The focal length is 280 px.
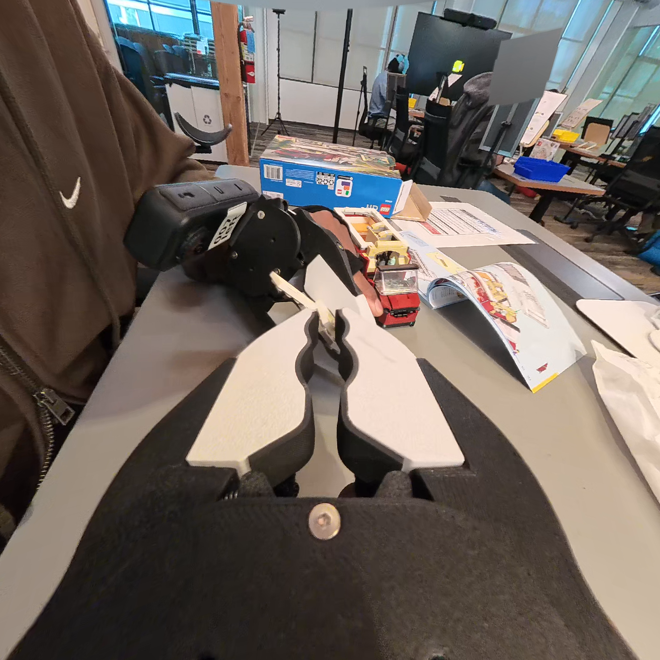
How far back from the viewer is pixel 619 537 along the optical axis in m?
0.19

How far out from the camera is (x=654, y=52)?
189.45 inches

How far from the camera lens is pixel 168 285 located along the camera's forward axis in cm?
32.6

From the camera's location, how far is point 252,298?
230mm

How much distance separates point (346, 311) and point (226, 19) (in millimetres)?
3058

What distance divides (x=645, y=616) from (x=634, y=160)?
4.39 metres

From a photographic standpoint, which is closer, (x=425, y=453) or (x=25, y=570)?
(x=425, y=453)

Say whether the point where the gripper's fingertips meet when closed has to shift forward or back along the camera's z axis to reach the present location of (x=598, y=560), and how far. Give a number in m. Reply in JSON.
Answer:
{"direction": "forward", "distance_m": 0.036}

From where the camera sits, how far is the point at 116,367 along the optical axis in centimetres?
23.7

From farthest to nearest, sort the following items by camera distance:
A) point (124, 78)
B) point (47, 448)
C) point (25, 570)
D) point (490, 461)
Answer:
point (124, 78) > point (47, 448) > point (25, 570) > point (490, 461)

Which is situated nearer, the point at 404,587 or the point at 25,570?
the point at 404,587

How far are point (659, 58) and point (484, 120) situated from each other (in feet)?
21.18

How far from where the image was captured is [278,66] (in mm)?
4905

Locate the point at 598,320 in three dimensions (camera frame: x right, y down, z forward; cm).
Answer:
(37.1, -1.3, 38.2)

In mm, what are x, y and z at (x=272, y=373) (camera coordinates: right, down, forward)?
(-18, 14, 89)

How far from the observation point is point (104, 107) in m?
0.23

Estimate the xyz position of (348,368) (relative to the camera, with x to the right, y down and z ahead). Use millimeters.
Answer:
(6, 14, 99)

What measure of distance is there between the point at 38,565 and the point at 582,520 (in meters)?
0.34

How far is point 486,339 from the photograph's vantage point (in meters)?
0.33

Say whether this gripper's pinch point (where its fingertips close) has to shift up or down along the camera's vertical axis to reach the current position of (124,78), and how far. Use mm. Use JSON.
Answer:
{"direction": "up", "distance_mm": 246}

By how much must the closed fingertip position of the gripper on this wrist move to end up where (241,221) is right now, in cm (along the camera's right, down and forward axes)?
(-6.6, -7.4, 6.5)

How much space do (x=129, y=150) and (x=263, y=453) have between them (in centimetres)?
36.0

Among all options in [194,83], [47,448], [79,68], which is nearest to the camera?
[47,448]

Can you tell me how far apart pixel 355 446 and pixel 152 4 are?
20.307 feet

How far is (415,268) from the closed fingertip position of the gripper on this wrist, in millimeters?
199

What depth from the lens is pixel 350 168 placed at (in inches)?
20.06

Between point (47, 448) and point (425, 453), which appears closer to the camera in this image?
point (425, 453)
